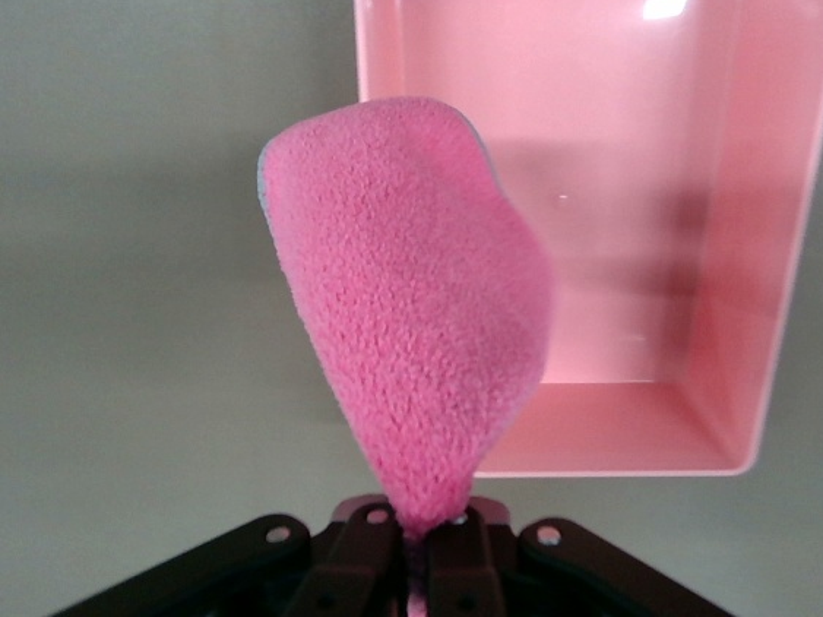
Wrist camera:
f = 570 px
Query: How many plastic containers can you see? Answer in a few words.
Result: Just one
Query: How far back from the lens is the bin at x=790, y=208? [m] No need to be exact. Number only.
Result: 0.32
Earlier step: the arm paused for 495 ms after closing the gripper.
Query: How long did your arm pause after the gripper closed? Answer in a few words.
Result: 495 ms
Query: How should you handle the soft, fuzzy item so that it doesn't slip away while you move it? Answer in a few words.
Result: Keep a firm pinch on it
Query: Measured side to side, is the cloth at x=417, y=339 larger than 0.03 m?
Result: Yep
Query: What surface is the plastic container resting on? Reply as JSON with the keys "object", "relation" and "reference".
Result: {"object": "pink plastic container", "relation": "on", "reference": "grey surface"}
